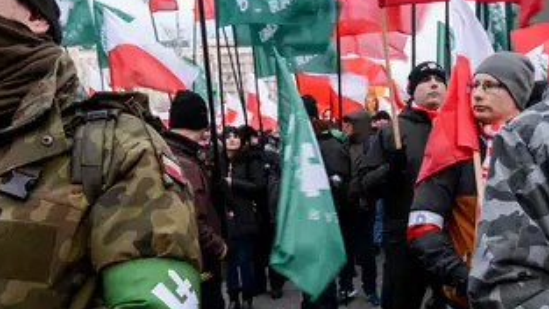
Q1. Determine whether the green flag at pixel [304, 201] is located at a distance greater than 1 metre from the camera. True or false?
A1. true

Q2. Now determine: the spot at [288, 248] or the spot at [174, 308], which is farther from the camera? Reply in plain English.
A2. Of the spot at [288, 248] and the spot at [174, 308], the more remote from the camera is the spot at [288, 248].

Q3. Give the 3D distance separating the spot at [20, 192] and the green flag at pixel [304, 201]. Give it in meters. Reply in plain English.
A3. The segment joining the spot at [20, 192] and the green flag at pixel [304, 201] has a length of 1.947 metres.

